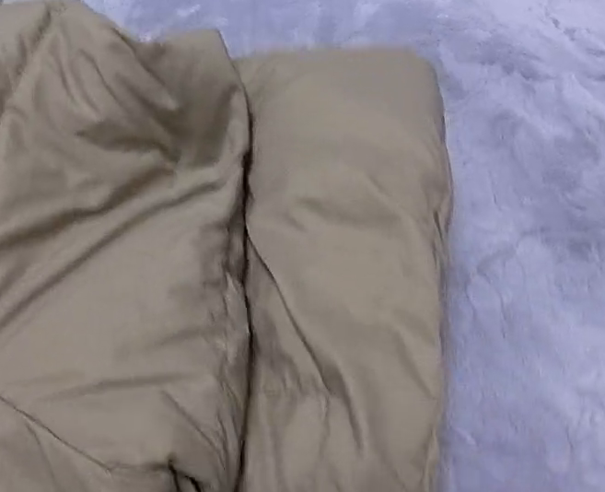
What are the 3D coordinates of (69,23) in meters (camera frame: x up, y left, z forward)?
(0.081, 0.073, 0.174)

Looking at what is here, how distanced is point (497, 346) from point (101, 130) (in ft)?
0.492

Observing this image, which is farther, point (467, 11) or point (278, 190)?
point (467, 11)

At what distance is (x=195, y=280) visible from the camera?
151 mm

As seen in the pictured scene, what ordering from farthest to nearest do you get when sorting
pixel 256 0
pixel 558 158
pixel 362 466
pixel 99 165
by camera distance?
pixel 256 0, pixel 558 158, pixel 99 165, pixel 362 466

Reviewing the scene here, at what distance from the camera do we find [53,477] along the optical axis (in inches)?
4.68

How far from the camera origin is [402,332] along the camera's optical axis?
145mm

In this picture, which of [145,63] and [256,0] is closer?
[145,63]

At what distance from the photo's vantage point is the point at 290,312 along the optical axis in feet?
0.489

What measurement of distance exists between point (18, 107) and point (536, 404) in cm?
20.1

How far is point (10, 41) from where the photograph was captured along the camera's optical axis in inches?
6.76

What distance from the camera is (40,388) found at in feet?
0.428

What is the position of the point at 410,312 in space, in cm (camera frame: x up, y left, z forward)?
(-1.7, -2.8, 14.8)

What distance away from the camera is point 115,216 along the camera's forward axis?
16.0 centimetres

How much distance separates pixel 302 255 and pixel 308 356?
28mm

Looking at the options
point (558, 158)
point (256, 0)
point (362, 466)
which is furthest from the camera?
point (256, 0)

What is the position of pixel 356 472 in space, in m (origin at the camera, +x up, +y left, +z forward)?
(-0.053, -0.014, 0.128)

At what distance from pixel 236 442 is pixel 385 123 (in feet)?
0.356

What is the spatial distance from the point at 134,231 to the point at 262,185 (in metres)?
0.040

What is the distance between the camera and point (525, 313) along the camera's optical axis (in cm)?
19.9

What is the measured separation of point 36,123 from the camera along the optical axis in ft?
0.533

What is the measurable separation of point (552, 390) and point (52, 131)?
0.189 m

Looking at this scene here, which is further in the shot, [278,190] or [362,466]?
[278,190]
